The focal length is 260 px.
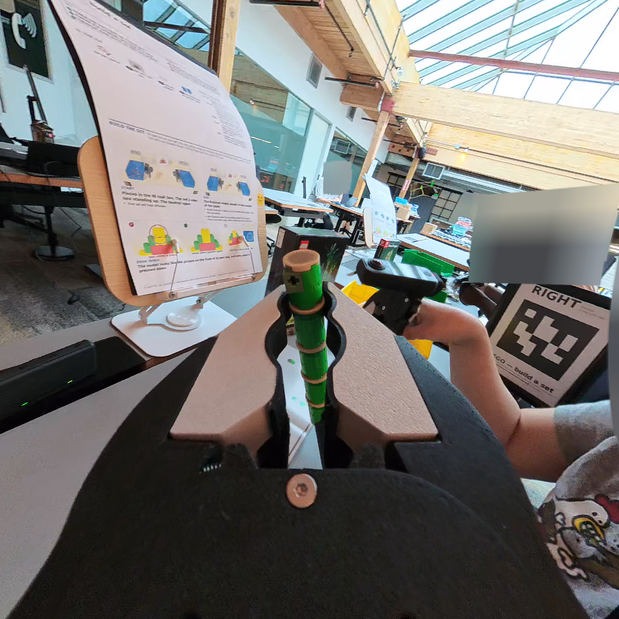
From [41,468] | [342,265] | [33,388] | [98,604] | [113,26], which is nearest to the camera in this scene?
[98,604]

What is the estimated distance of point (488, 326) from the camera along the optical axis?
29.87 inches

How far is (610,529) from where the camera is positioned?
281 mm

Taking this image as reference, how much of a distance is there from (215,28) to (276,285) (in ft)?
10.760

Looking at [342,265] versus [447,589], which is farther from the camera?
[342,265]

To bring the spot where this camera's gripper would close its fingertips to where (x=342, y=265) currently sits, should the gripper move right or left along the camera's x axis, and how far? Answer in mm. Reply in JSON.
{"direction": "right", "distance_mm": 169}

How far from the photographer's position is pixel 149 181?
388 mm

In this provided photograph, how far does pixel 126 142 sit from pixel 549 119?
274.56 inches

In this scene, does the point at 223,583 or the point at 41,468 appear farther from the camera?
the point at 41,468

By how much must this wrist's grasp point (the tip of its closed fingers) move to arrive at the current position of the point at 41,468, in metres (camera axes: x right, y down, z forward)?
(-0.305, 0.195, 0.143)

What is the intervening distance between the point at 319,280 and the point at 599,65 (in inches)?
291.51

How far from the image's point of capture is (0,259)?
1.771 metres

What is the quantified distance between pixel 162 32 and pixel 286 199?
283.0 centimetres

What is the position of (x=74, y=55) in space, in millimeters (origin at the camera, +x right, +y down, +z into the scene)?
(-288, -312, 318)

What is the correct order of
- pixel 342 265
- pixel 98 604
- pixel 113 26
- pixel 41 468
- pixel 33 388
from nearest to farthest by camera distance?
pixel 98 604 → pixel 41 468 → pixel 33 388 → pixel 113 26 → pixel 342 265

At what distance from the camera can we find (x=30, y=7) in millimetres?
2543

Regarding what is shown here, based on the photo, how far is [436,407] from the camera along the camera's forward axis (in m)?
0.070

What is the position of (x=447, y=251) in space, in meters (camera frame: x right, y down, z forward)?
(1.244, -0.523, 2.345)

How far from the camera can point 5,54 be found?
2478 mm

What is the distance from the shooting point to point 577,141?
178.16 inches

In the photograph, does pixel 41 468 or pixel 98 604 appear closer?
pixel 98 604

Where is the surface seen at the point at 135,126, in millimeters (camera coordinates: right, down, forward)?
(-243, -256, 364)

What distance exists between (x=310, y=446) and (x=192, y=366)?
1.290ft

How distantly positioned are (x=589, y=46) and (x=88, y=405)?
299.03 inches

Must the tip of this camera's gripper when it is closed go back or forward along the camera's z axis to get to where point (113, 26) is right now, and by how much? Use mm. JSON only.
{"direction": "forward", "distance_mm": 220}

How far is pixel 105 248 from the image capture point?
357 mm

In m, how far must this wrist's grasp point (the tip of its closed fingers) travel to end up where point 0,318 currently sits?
1.999
